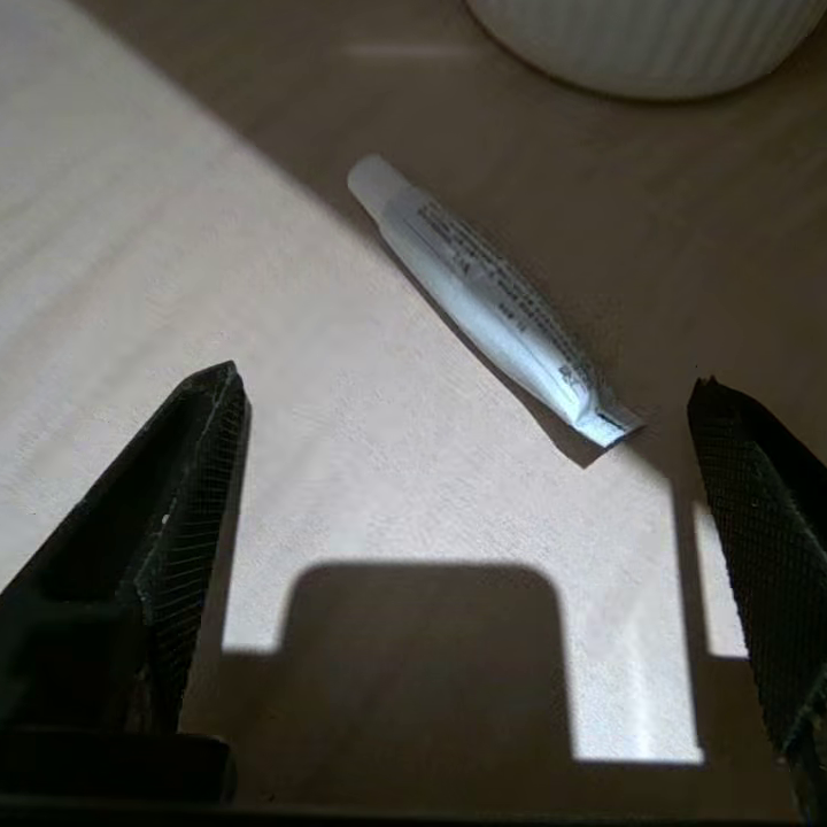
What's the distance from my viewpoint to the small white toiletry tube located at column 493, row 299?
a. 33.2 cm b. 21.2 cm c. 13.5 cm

c. 13.5 cm

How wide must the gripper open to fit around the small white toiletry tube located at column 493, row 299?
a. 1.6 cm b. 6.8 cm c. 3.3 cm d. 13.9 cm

a. 1.6 cm

